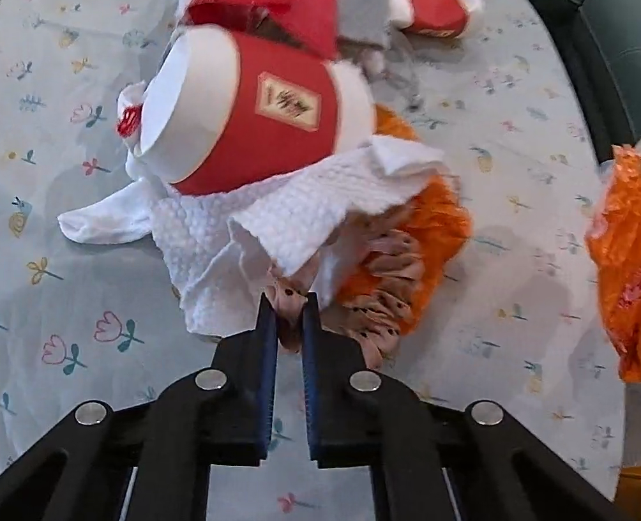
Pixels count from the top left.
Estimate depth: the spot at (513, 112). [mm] 255 millimeters
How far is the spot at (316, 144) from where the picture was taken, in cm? 14.0 centimeters
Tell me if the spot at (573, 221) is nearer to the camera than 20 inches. yes
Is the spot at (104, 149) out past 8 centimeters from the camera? yes
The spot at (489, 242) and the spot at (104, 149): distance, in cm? 22.3 centimeters
